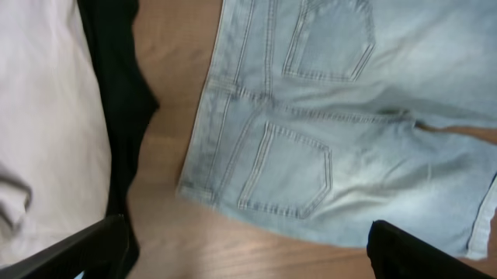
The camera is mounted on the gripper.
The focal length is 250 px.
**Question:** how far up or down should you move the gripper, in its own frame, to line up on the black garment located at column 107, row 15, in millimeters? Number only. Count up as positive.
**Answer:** 75

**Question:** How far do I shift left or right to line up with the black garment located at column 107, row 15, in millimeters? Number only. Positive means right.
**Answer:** -174

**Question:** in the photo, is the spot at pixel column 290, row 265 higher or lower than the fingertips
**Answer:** lower

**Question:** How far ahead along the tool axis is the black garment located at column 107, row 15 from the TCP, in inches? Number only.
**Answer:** 10.7

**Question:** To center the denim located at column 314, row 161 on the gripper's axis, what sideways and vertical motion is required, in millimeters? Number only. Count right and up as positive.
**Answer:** 101, -130

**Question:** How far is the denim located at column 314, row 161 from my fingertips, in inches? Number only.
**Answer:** 12.3

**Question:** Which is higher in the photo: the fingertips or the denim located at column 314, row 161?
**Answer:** the denim located at column 314, row 161

